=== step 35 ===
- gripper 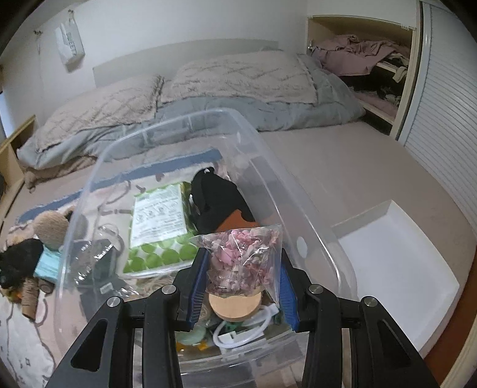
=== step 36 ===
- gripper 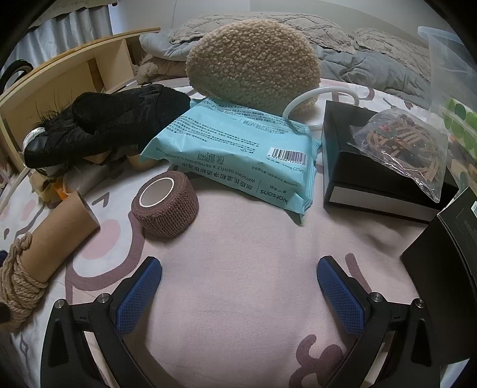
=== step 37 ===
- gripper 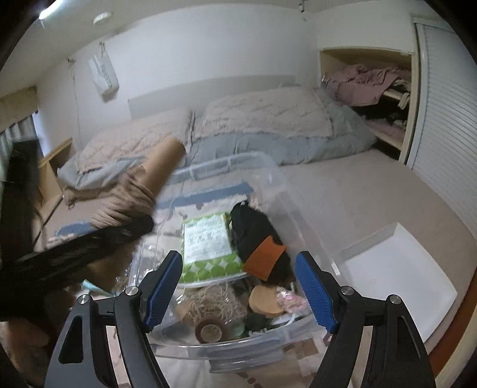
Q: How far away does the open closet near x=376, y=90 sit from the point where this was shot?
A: The open closet near x=376, y=90 is at a depth of 65.1 cm.
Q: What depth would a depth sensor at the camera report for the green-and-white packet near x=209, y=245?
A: The camera sees the green-and-white packet near x=209, y=245 at a depth of 33.6 cm.
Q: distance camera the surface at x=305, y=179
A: Measured from the camera, the surface at x=305, y=179 is 69.2 cm away.
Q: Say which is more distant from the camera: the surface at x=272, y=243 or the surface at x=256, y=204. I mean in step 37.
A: Of the two, the surface at x=272, y=243 and the surface at x=256, y=204, the farther is the surface at x=256, y=204.
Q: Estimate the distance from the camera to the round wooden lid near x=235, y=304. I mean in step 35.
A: Relative to the camera, the round wooden lid near x=235, y=304 sits at a depth of 20.0 cm.
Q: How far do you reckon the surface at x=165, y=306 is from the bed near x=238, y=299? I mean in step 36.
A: Going straight from the surface at x=165, y=306 to the bed near x=238, y=299 covers 4.3 cm.
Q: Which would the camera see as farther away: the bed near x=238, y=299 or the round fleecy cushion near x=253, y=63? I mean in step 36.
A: Of the two, the bed near x=238, y=299 and the round fleecy cushion near x=253, y=63, the farther is the round fleecy cushion.
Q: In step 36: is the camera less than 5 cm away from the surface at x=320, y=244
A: No.
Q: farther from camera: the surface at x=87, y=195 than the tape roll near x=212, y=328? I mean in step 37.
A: Yes.
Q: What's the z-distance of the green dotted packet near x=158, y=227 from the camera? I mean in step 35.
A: Measured from the camera, the green dotted packet near x=158, y=227 is 25.3 cm away.
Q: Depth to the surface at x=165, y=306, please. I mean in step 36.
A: Looking through the camera, the surface at x=165, y=306 is about 8.8 cm away.
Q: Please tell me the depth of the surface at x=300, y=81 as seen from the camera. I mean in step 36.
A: The surface at x=300, y=81 has a depth from the camera of 13.7 cm.
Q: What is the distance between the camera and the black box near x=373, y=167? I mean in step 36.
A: Looking through the camera, the black box near x=373, y=167 is about 8.5 cm away.
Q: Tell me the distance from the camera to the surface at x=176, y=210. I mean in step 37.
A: The camera depth at the surface at x=176, y=210 is 57.4 cm.
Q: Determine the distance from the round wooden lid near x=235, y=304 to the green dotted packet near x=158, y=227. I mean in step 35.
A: The 3D distance between the round wooden lid near x=235, y=304 and the green dotted packet near x=158, y=227 comes to 15.0 cm.
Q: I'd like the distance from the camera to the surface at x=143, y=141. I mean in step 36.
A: From where the picture was taken, the surface at x=143, y=141 is about 15.9 cm away.
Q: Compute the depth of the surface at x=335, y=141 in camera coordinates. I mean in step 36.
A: The surface at x=335, y=141 appears at a camera distance of 10.1 cm.
